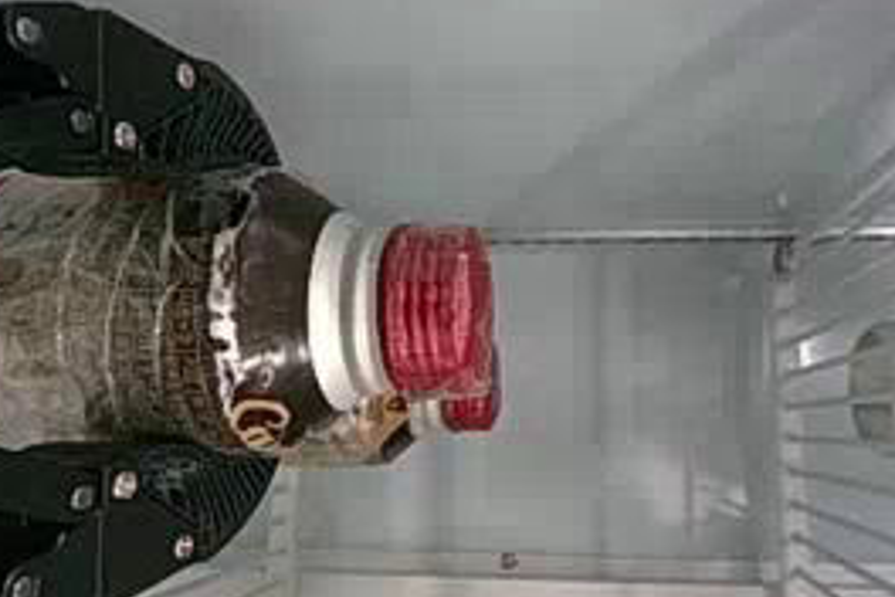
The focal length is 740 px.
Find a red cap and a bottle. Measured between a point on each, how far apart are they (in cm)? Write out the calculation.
Red cap: pixel (439, 290), depth ≈ 13.0 cm
Bottle: pixel (191, 310), depth ≈ 12.8 cm
Offset in the image plane ≈ 4.3 cm
Depth offset = 13.0 - 12.8 = 0.2 cm
Total distance = √(offset in the image plane² + depth offset²) = √(4.3² + 0.2²) = 4.3 cm
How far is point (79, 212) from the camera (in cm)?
14.1
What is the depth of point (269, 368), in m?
0.131
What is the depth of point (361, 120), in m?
0.267
